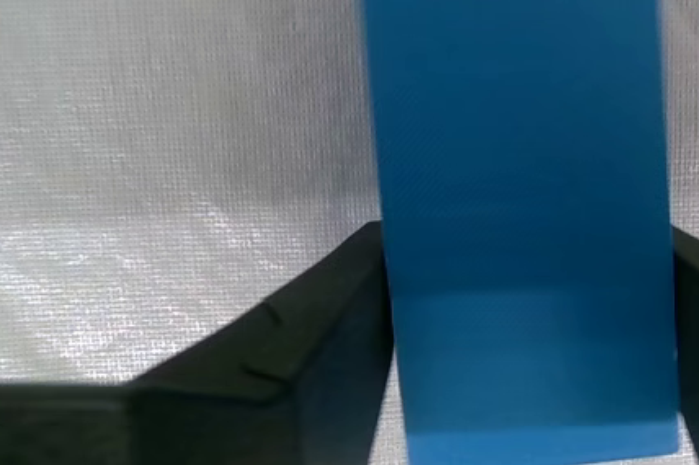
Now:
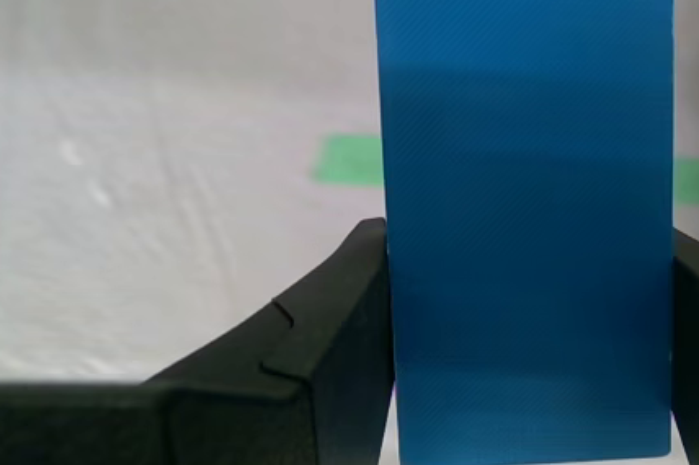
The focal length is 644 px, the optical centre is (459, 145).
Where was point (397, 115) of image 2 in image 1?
moved
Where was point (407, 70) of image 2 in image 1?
moved
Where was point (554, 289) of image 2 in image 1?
moved
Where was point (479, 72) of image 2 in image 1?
moved
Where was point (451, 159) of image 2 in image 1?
moved
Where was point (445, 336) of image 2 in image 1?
moved
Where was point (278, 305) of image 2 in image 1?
on the gripper
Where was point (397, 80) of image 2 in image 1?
moved
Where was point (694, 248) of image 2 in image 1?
on the gripper
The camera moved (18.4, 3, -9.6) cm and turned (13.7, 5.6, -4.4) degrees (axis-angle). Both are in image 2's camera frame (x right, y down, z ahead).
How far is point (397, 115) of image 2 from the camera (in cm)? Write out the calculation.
In image 1: it moved, so can't triangulate
Estimated depth ≈ 8.7 cm
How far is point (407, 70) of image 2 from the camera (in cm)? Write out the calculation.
In image 1: it moved, so can't triangulate
Estimated depth ≈ 8.6 cm
